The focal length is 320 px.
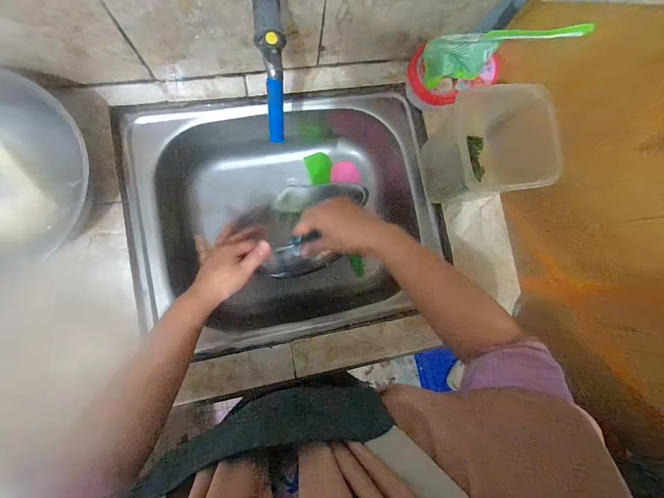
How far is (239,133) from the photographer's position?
592 mm

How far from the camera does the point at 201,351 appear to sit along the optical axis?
18.42 inches

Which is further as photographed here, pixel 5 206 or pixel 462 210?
pixel 462 210

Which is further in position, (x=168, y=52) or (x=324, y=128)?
(x=324, y=128)

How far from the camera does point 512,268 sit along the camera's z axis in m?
0.544

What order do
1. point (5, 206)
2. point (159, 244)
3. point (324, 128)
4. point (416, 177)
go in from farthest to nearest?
point (324, 128)
point (416, 177)
point (159, 244)
point (5, 206)

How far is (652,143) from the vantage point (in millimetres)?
410

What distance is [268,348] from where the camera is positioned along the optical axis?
48.0 cm

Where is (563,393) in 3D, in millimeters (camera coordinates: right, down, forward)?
(220, 138, 300)

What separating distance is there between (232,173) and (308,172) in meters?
0.157

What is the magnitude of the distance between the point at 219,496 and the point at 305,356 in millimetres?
287

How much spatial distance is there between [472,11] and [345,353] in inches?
21.57

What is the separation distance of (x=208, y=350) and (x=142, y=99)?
15.58 inches

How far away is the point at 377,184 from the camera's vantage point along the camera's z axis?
651mm

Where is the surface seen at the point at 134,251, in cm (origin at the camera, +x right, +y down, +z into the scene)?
(-29.6, 0.4, 47.3)

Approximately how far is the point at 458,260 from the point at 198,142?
19.48 inches

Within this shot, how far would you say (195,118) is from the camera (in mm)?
514

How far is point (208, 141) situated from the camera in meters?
0.565

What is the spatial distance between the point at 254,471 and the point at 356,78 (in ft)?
1.837

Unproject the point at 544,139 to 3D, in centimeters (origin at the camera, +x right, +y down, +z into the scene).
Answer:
(28.5, -14.7, 42.3)

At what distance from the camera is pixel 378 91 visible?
552 millimetres

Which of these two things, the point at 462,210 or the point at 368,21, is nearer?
the point at 368,21

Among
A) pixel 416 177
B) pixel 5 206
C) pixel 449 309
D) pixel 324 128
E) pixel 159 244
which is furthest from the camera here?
pixel 324 128
